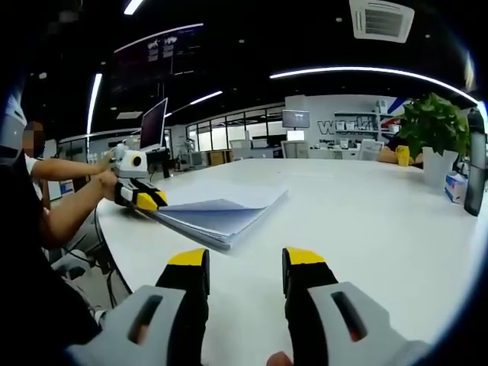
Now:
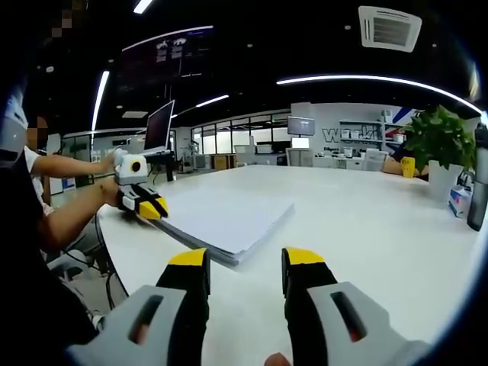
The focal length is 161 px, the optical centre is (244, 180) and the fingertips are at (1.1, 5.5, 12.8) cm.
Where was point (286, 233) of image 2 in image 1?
[281, 220]
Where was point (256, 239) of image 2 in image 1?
[249, 221]
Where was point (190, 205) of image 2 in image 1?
[187, 197]
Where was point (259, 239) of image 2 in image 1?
[253, 222]
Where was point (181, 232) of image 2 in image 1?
[178, 223]
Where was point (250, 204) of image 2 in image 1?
[244, 193]
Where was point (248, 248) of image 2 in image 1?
[239, 231]
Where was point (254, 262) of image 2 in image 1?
[248, 247]
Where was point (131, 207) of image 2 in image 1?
[129, 198]
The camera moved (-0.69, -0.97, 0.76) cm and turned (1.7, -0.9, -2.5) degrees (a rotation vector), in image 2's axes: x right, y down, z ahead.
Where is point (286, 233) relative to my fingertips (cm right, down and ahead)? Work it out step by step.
Same point in image 1: (281, 220)
Lens distortion: small
With the camera's turn undone = (281, 220) rotated by (-1.7, 0.9, 2.5) degrees = (282, 227)
Parallax in y = 227 - 233 = -6 px, too small to triangulate
Depth by eye: about 24.2 cm
Right of the camera: about 6.7 cm
Down from the camera: about 8.5 cm
Offset = (right, down, depth) - fingertips = (6.7, 8.5, 24.2) - (1.1, 5.5, 12.8) = (5.6, 3.0, 11.4) cm
Would closing now pinch that exact spot? no
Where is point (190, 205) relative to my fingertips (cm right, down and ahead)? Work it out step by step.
Same point in image 1: (187, 197)
Lens distortion: small
With the camera's turn undone = (187, 197) rotated by (-1.7, 0.9, 2.5) degrees = (189, 199)
Parallax in y = 199 - 205 = -6 px, too small to triangulate
Depth by eye: about 34.1 cm
Right of the camera: about -12.1 cm
Down from the camera: about 5.5 cm
Offset = (right, down, depth) - fingertips = (-12.1, 5.5, 34.1) - (1.1, 5.5, 12.8) = (-13.2, 0.0, 21.3) cm
Would closing now pinch that exact spot? no
